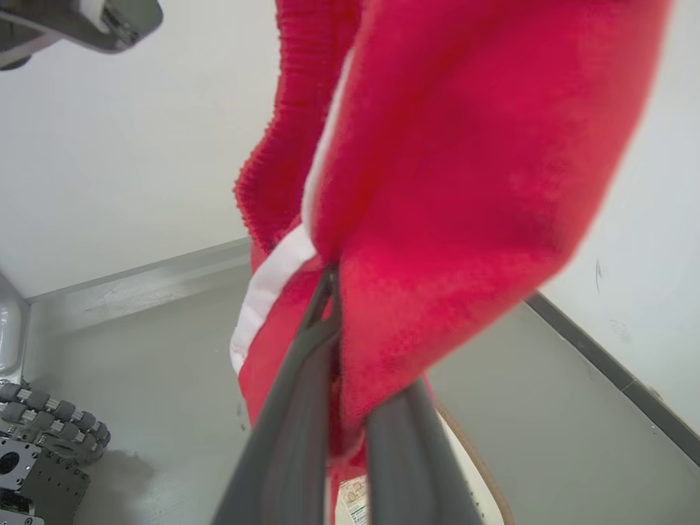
What's farther from the viewpoint: the surface at x=573, y=274 or the surface at x=679, y=262?
Answer: The surface at x=573, y=274
what is distance of the surface at x=678, y=366 to the camera
Roughly is fine.
Answer: 58 centimeters
From the camera, how far is the surface at x=606, y=220? Roughly is fine.
Answer: 65 centimeters
What's the depth of the surface at x=628, y=321 in this frame? Roughly is fine.
Answer: 64 centimeters
How far does the surface at x=97, y=440 lie from the point of view of this shot? Roughly is fine.
Answer: 47 centimeters
the depth at the surface at x=699, y=178? Roughly is fine.
Answer: 52 centimeters
